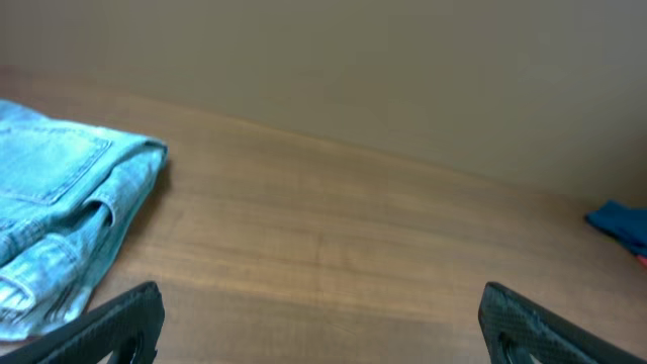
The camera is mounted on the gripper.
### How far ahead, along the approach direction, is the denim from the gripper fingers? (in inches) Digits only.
9.1

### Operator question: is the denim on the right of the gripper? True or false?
false

